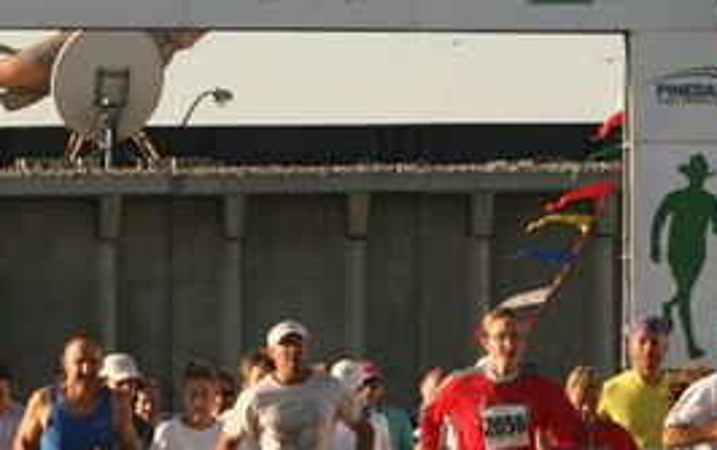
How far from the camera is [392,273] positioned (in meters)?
47.3

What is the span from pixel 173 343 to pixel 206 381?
84.3 feet

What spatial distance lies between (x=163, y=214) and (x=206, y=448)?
26043 millimetres

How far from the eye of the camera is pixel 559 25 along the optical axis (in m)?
31.9

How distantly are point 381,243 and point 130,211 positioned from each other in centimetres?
279

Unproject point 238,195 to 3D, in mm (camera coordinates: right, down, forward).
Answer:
(-1289, -319, 46441)

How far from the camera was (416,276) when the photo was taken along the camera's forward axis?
47.2 m

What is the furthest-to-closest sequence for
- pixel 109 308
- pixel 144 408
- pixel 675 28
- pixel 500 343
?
1. pixel 109 308
2. pixel 675 28
3. pixel 144 408
4. pixel 500 343

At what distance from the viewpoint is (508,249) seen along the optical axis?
155 feet

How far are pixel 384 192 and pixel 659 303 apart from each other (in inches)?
588

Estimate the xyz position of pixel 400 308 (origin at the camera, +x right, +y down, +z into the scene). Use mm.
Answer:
(456, 913, 47210)

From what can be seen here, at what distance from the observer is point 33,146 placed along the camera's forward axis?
5394 cm

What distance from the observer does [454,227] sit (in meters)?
47.3

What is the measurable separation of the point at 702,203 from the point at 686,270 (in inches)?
20.4

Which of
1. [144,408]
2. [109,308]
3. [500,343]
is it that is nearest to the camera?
[500,343]

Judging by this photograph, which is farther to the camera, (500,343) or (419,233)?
(419,233)

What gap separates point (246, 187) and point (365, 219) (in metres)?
1.40

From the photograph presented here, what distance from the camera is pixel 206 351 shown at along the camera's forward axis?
46.7m

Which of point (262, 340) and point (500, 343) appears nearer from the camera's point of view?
point (500, 343)

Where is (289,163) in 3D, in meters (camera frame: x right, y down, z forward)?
(-0.84, -0.76, 52.91)

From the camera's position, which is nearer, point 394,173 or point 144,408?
point 144,408

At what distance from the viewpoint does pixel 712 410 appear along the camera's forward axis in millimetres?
19040

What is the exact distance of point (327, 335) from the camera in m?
47.0
